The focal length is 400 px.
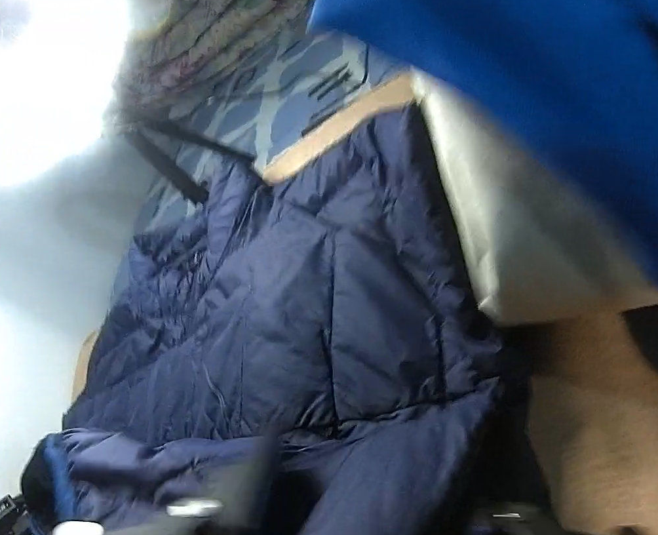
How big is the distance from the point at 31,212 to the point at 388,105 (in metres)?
0.711

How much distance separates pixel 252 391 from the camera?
0.711ft

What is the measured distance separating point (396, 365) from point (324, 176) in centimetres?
15.4

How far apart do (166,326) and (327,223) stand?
196mm

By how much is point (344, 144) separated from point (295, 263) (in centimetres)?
9.1

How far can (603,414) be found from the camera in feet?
0.387

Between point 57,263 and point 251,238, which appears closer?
point 251,238

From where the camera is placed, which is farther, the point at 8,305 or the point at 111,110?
the point at 8,305

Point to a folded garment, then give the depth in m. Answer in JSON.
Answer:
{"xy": [643, 88], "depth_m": 0.066}

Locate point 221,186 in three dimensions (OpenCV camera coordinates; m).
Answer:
(-0.098, -0.075, 0.362)

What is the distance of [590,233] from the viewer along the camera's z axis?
0.082 m

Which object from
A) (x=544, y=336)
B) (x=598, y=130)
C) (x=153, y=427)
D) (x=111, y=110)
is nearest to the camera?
(x=598, y=130)

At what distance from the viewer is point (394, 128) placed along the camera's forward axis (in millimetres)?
220

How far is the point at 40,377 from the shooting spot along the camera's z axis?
0.556m

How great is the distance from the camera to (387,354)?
0.167 metres

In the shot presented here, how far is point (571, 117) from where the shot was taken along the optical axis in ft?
0.245

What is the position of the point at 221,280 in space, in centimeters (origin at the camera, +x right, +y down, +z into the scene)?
(-8.1, 0.9, 30.2)

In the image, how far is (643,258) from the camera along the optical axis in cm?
7.3
